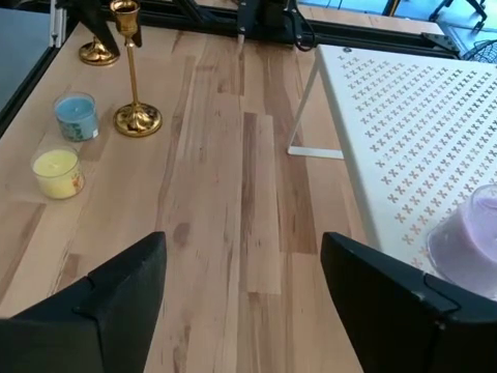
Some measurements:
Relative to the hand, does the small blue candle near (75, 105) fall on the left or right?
left
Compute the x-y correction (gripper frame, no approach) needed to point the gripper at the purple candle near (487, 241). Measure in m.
right 0.13m, down 0.03m
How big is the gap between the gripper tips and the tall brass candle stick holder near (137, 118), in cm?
39cm
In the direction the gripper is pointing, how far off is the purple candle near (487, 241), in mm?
57mm
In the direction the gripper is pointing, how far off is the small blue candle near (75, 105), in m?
0.35m
